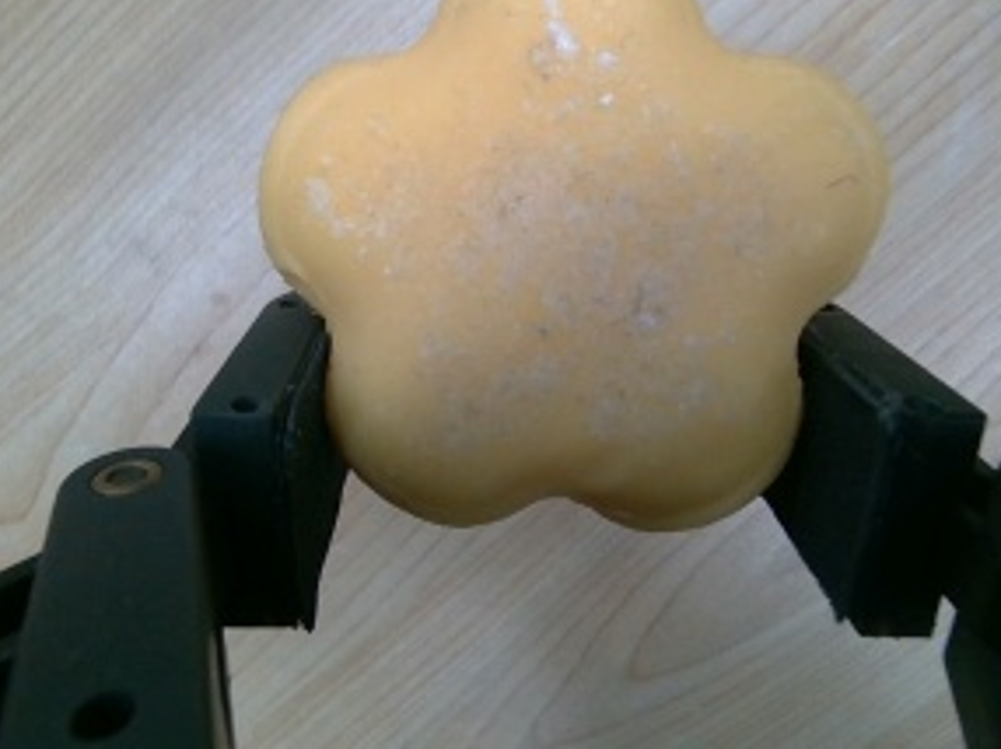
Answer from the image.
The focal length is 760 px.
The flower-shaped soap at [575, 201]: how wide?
Around 6.4 cm across.
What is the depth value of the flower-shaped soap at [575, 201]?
The camera is 7.5 cm from the flower-shaped soap at [575, 201].
